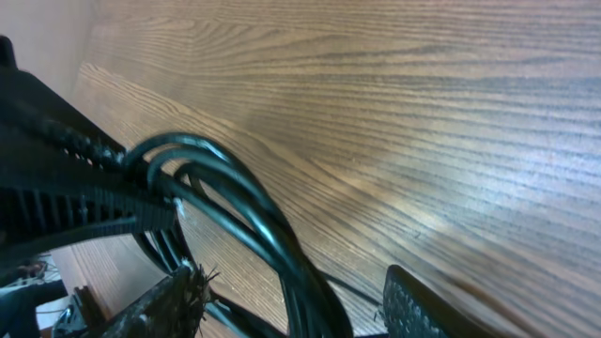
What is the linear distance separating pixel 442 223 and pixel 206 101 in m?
0.32

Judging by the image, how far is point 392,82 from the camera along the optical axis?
0.25m

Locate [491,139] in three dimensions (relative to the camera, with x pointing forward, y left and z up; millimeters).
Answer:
(203, -130, 19)

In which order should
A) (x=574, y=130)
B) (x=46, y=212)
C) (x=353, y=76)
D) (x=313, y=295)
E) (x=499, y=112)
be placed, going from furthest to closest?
(x=353, y=76) → (x=499, y=112) → (x=574, y=130) → (x=46, y=212) → (x=313, y=295)

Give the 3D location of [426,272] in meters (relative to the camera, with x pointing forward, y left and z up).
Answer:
(0.215, -0.091, -0.075)

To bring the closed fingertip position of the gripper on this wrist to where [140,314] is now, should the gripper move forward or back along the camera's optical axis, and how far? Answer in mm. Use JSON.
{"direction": "back", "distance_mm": 32}

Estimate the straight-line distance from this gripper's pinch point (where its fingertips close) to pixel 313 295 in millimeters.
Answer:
7

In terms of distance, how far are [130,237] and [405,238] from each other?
0.43 meters

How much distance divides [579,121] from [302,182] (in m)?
0.20

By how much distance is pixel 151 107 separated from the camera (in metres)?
0.49

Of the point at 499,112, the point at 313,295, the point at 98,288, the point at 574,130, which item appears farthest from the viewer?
the point at 98,288

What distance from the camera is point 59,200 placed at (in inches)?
4.56

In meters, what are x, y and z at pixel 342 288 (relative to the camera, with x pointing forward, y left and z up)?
(0.251, -0.037, -0.100)

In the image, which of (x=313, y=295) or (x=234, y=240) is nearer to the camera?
(x=313, y=295)

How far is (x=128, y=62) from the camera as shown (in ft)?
1.89

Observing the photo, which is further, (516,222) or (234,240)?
(234,240)

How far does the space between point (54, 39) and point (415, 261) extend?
893mm

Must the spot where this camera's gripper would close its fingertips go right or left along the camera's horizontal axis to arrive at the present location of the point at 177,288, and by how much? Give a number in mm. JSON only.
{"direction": "left", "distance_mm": 29}

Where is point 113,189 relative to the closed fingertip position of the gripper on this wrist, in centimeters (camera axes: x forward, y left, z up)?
(2.1, 7.1, 2.6)

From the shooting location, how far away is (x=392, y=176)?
0.789 feet

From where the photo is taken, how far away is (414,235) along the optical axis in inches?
8.80

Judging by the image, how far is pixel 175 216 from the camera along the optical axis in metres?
0.13

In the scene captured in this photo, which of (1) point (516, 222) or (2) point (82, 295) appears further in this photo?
(2) point (82, 295)

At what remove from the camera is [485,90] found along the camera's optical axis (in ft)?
0.69

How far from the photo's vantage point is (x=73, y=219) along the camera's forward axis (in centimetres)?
12.3

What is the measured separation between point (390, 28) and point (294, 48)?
0.345 ft

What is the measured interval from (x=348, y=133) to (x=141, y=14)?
0.53 meters
